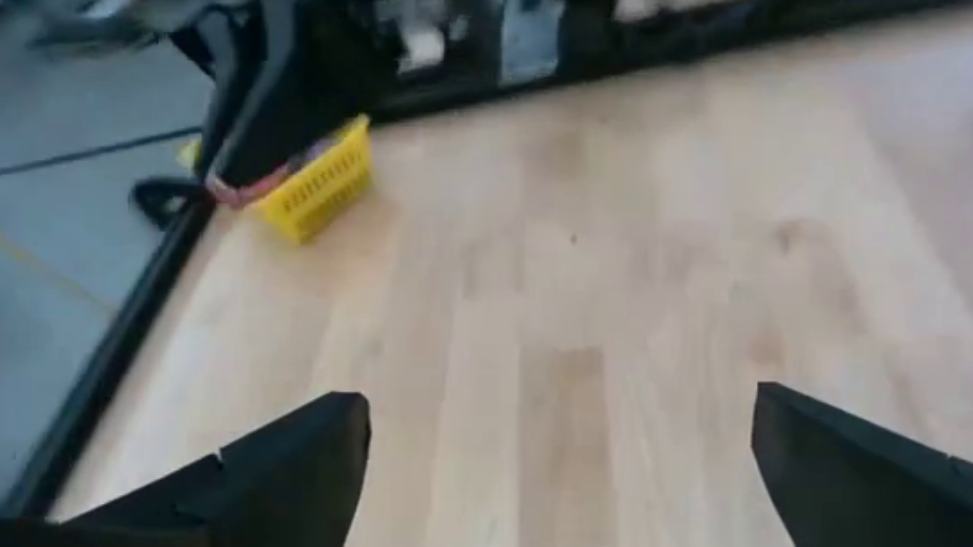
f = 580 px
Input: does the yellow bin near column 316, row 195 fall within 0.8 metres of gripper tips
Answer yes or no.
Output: yes
